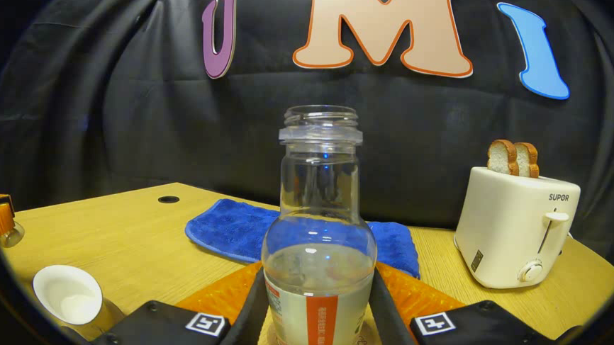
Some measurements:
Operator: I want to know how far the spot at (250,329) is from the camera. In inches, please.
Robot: 3.0 in, roughly.
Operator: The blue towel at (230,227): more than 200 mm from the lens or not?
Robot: Yes.
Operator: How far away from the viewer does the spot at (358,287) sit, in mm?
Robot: About 94 mm from the camera.
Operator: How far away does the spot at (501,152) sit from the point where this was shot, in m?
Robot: It's 0.233 m away.
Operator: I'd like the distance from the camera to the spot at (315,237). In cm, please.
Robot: The spot at (315,237) sits about 9.6 cm away.
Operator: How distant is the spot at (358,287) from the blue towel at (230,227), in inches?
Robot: Close to 11.5 in.
